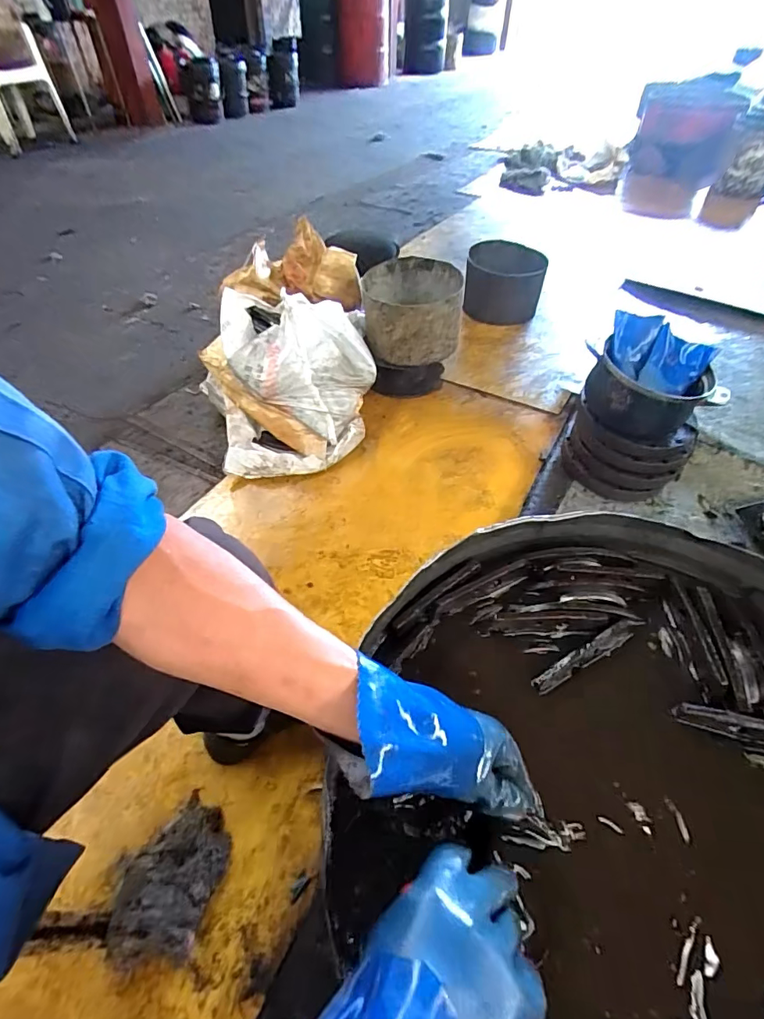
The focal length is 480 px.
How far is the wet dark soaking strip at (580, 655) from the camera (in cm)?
52.5
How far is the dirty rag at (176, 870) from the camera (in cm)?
65.8
